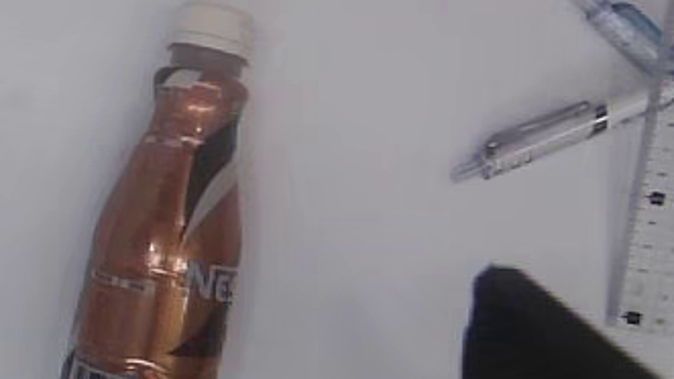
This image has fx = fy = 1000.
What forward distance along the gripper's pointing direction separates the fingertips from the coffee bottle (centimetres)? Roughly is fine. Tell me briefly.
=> Roughly 21 cm ahead of the tips.
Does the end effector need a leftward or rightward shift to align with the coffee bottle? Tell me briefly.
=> The coffee bottle? left.
